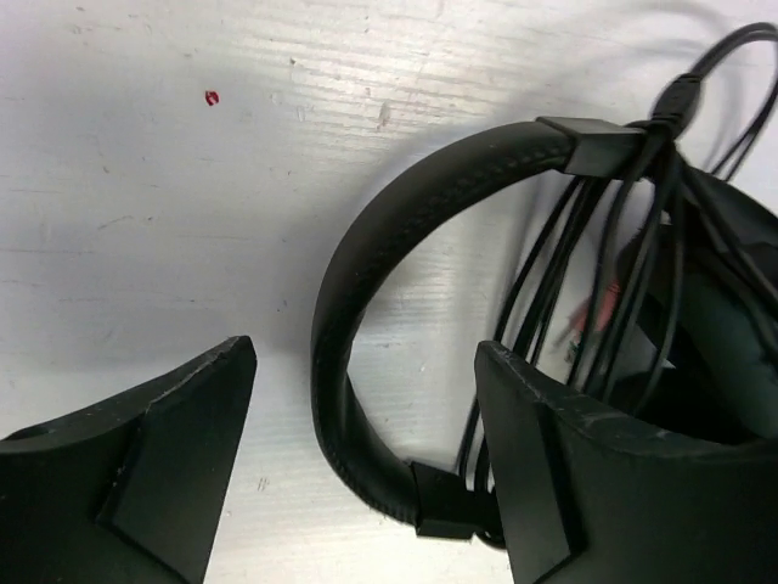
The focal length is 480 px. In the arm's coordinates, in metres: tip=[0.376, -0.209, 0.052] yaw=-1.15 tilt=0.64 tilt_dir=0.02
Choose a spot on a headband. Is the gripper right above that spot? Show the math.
Headband: at (365, 304)
Where the gripper would land: (342, 316)
Gap right in the image ~ -0.001 m
Gap up in the image ~ 0.018 m
Image right, in the arm's axes = (cos(yaw), sin(yaw)) = (cos(-1.15), sin(-1.15)) = (0.408, -0.913)
Image up, in the arm's axes = (-sin(yaw), cos(yaw)) = (0.913, 0.408)
Move = gap right * image right + gap up * image up = -0.001 * (0.408, -0.913) + 0.018 * (0.913, 0.408) = (0.016, 0.008) m
Goal = tip + move = (0.376, -0.209) + (0.016, 0.008) = (0.392, -0.201) m
Distance to move = sqrt(0.016**2 + 0.008**2) = 0.018 m
Lined up (within 0.02 m)? 0.018 < 0.02, so yes
